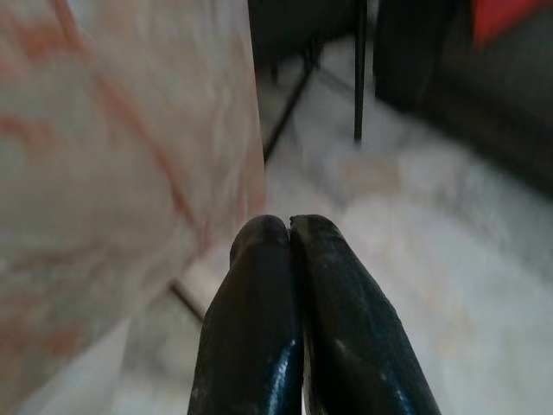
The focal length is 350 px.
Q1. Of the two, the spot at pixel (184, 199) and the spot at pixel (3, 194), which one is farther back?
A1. the spot at pixel (184, 199)

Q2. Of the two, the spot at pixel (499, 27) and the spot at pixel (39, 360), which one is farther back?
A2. the spot at pixel (499, 27)

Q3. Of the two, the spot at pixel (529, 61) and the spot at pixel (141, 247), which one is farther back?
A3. the spot at pixel (529, 61)

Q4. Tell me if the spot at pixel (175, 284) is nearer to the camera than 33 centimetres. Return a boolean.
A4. false

